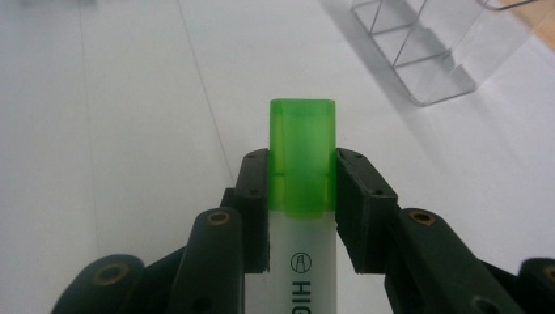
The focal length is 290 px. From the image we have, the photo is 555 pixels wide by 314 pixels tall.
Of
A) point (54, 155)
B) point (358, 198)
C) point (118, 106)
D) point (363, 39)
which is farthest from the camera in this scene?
point (363, 39)

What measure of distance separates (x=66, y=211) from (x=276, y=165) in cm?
17.0

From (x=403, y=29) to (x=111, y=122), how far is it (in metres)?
0.235

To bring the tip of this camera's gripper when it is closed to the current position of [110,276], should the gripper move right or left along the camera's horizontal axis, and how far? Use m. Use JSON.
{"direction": "left", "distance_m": 0.042}

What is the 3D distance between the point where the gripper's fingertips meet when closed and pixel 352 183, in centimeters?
3.4

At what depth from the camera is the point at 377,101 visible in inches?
8.95

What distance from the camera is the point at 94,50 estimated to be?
0.252 meters

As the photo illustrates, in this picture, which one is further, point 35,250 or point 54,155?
point 54,155

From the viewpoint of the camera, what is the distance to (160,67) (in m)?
0.244

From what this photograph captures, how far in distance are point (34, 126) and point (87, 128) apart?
0.040 metres

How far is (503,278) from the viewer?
61mm

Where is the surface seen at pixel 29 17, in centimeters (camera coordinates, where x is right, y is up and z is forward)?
(-23.3, 13.1, 26.7)

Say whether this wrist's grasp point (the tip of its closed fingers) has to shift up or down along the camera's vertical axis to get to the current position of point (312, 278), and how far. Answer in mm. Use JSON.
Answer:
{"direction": "down", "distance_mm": 33}

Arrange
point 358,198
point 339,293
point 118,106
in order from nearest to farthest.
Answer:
point 358,198, point 339,293, point 118,106

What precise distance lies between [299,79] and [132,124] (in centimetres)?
13.6

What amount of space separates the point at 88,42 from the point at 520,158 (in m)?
0.367

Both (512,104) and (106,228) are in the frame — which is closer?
(106,228)

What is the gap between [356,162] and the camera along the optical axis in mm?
91

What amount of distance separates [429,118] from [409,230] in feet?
0.608

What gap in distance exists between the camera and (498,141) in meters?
0.212

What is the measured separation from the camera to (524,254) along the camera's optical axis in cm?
17.6

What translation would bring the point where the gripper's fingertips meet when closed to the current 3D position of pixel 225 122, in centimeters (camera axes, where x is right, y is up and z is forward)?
(-4.8, 3.3, 10.6)

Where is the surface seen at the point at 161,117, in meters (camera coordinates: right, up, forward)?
(-0.089, 0.031, 0.220)

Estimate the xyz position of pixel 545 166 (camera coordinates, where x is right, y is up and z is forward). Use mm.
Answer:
(193, -7, 203)

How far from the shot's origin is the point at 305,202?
0.093 meters

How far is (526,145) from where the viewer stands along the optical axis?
0.690 feet

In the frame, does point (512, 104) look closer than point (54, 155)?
No
